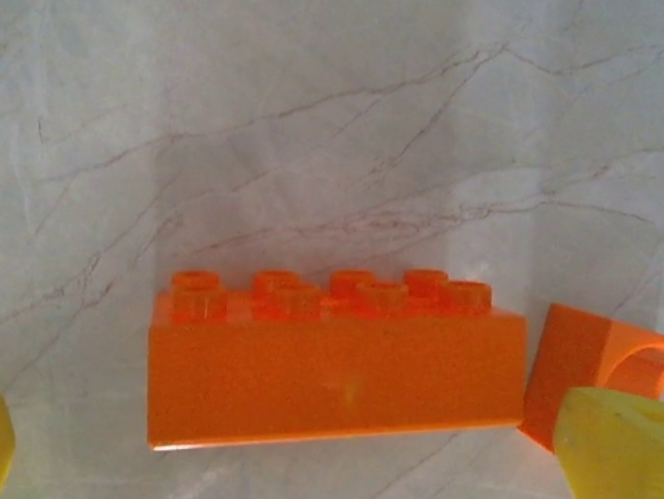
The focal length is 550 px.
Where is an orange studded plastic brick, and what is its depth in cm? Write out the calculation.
Location: (284, 357)
Opposite edges: (149, 361), (523, 355)
Apparent size = √((523 − 149)² + (361 − 355)²) = 374 px
Real size ≈ 6.2 cm
Depth = focal length × real size / apparent size = 550 × 6.2 / 374 = 9.1 cm
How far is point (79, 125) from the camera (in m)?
0.108
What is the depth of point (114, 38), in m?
0.108
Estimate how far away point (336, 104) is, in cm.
11.7
